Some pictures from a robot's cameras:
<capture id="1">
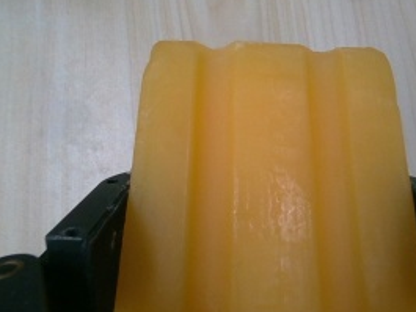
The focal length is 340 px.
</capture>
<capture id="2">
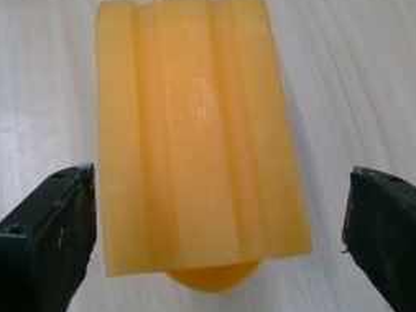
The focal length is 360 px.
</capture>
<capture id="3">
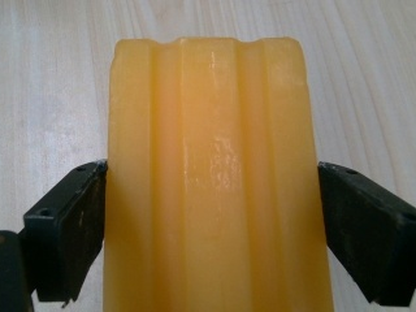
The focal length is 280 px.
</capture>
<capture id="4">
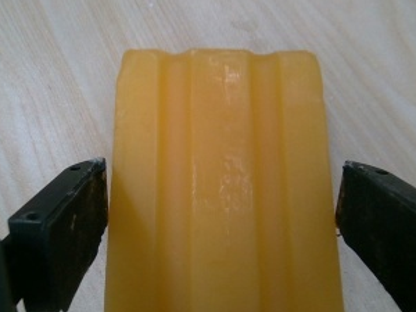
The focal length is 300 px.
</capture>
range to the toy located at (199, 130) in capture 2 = 132 mm
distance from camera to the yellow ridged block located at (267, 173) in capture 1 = 78 mm
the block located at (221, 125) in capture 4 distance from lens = 100 mm
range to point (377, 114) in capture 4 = 136 mm
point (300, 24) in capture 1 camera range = 198 mm
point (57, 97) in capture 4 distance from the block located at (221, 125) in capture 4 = 78 mm
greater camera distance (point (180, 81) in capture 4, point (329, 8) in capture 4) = point (329, 8) in capture 4
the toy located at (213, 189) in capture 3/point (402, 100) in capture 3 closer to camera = the toy located at (213, 189) in capture 3
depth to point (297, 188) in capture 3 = 80 mm
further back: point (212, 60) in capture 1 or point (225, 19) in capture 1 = point (225, 19) in capture 1
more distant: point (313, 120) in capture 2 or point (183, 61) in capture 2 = point (313, 120) in capture 2
